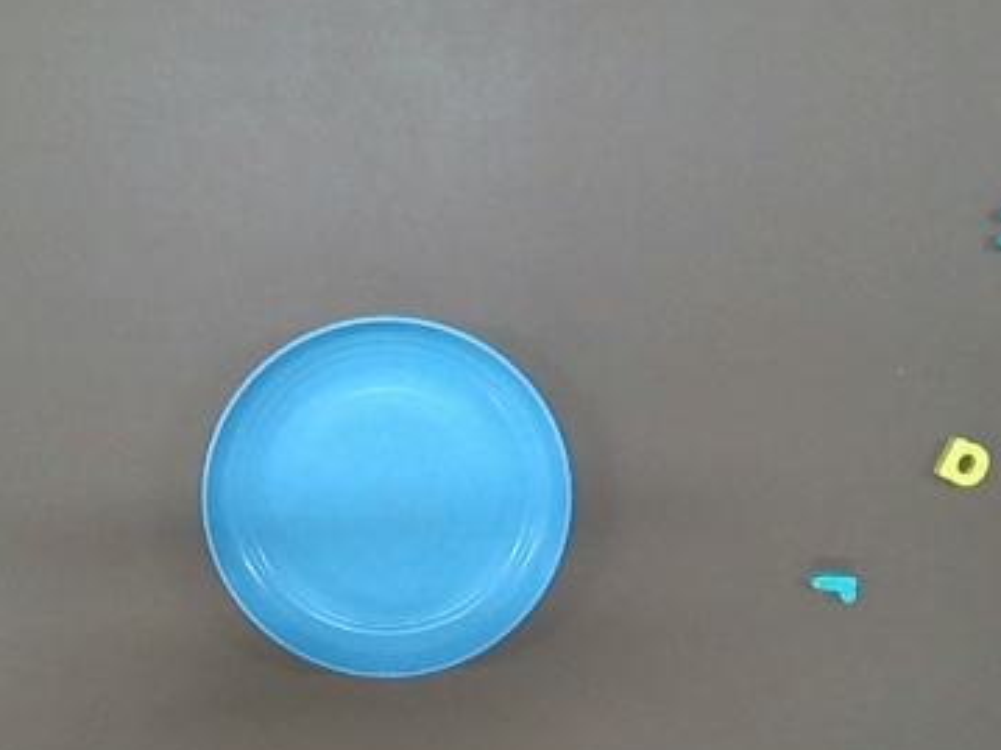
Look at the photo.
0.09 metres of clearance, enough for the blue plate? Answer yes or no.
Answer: No
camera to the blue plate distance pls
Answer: 0.598 metres from the camera.
